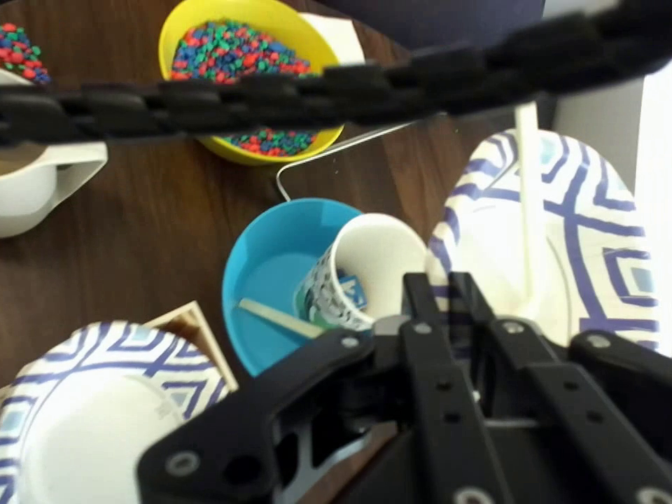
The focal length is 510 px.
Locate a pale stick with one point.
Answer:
(528,195)

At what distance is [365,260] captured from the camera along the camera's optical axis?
0.45m

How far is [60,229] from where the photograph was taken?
15.81 inches

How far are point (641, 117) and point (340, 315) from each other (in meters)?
1.41

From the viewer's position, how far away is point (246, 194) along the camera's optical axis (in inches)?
19.07

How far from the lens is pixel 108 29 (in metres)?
0.48

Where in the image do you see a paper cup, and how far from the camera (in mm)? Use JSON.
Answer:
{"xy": [387, 253], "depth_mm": 427}

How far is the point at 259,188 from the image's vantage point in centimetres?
49.2

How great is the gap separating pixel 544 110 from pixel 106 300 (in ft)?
4.92

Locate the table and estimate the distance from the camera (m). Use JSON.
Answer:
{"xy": [135, 260], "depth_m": 0.419}

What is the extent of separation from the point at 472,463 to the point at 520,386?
34mm

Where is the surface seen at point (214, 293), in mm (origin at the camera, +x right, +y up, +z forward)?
(-103, -36, 439)

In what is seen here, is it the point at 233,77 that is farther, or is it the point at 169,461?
the point at 233,77

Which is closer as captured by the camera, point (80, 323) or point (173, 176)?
point (80, 323)

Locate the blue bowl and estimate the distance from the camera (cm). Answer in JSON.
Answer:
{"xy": [261, 243], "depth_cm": 43.3}

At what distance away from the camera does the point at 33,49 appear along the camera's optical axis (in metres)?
0.44

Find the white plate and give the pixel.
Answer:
(579, 237)

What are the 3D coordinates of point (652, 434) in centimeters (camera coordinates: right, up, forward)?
(6.6, -3.8, 10.6)

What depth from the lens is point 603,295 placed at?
20.7cm

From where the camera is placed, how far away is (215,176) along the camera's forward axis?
1.562ft

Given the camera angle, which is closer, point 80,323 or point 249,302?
point 80,323

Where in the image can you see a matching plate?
(93,434)

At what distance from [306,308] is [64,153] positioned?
210mm
